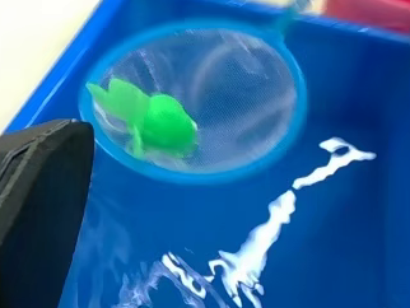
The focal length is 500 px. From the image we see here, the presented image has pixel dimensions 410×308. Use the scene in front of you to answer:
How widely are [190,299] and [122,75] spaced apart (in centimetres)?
9.9

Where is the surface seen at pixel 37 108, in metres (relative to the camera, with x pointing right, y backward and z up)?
(-0.063, -0.191, 0.017)

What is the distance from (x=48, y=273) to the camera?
7.8 cm

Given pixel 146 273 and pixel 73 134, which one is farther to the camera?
pixel 146 273

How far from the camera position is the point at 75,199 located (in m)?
0.093

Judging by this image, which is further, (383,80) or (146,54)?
(383,80)

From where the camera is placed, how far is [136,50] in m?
0.204

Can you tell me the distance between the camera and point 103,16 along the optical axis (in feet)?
0.797

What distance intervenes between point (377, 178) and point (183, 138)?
0.129m

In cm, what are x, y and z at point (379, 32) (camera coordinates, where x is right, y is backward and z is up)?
(9.3, -25.5, 6.4)

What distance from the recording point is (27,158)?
7.3cm

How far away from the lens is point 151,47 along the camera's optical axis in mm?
205

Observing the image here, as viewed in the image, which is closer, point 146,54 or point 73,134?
point 73,134

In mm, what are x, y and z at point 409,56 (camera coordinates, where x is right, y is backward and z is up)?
(110, -259, 52)

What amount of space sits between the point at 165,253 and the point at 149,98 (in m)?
0.075

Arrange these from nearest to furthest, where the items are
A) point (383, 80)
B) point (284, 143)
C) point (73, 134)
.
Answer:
point (73, 134)
point (284, 143)
point (383, 80)

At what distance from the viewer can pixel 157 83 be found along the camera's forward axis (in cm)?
20.6

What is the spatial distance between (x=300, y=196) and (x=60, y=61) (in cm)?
13.5

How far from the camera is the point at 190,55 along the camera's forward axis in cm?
21.1

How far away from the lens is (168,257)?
22.9 cm

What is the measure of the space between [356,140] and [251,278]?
0.114 meters

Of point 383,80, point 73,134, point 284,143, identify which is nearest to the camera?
point 73,134

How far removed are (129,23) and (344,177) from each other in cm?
14.7
